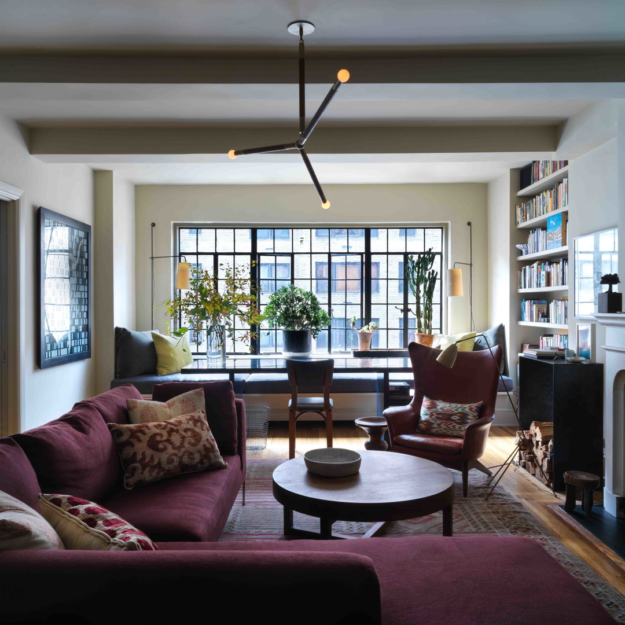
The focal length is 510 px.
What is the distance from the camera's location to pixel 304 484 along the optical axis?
8.22ft

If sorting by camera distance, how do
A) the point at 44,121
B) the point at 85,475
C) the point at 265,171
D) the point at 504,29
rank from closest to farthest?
the point at 85,475 < the point at 504,29 < the point at 44,121 < the point at 265,171

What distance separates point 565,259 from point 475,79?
238 centimetres

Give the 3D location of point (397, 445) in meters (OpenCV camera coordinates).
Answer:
(0.61, 0.96, 3.71)

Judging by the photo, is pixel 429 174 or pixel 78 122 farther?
pixel 429 174

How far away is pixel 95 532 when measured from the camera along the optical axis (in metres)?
1.41

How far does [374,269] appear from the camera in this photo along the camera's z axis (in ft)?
21.6

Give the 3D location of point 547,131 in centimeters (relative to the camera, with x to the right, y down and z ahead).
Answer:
(199, -154, 435)

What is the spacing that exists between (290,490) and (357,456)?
0.51 meters

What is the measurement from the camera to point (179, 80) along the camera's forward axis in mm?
3145

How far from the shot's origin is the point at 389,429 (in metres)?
3.83

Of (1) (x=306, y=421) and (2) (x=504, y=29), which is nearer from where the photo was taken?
(2) (x=504, y=29)

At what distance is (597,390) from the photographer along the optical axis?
11.9 ft

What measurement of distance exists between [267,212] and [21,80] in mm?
3482

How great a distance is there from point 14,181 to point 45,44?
1.46 metres

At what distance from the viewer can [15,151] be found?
4094 mm

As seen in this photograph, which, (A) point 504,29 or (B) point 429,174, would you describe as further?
(B) point 429,174

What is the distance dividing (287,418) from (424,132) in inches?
133

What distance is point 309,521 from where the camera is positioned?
3.17 m

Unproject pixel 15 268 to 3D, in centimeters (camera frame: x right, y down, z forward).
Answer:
(-233, -34, 403)

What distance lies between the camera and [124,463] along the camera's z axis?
2.47m

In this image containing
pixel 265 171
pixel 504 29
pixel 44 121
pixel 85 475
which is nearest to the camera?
pixel 85 475

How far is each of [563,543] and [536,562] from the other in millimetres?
1343
